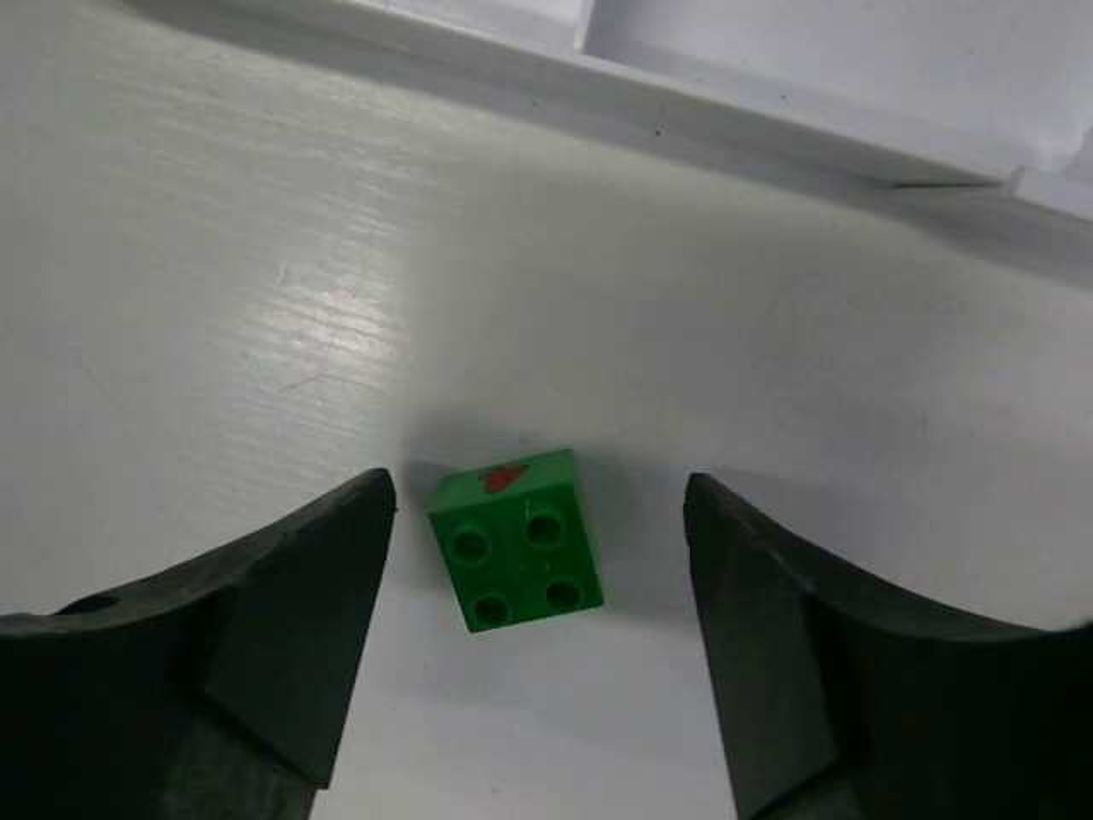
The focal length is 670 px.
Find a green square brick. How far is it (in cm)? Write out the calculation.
Position in the image: (509, 530)
Opposite edges: (497, 465), (530, 619)
Size in pixels = sqrt((530 - 497)**2 + (619 - 465)**2) = 157 px
Actual size ~ 3.5 cm
Distance from the camera = focal length * actual size / size in pixels = 670 * 3.5 / 157 = 14.9 cm
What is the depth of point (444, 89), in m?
0.132
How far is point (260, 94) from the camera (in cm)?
13.3
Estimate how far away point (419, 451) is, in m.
0.158
